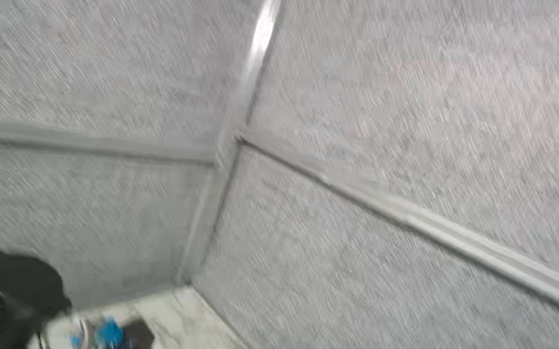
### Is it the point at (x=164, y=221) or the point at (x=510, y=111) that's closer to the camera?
point at (x=510, y=111)

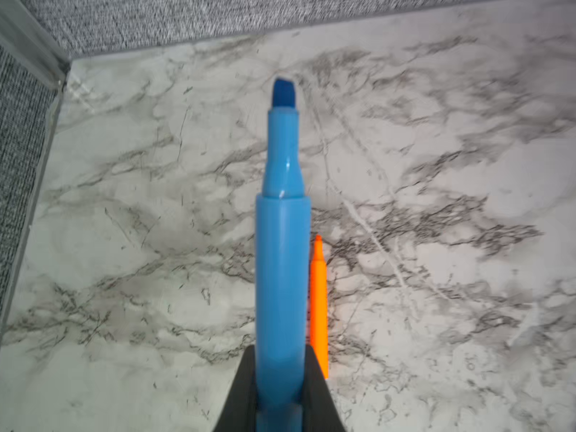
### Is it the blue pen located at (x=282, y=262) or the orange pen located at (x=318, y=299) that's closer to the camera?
blue pen

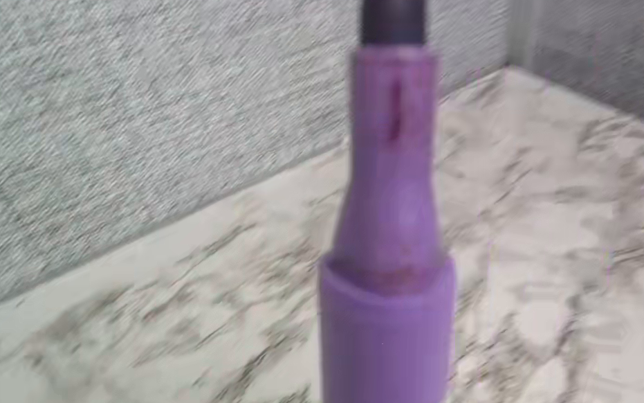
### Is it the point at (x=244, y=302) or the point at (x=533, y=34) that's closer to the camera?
point at (x=244, y=302)

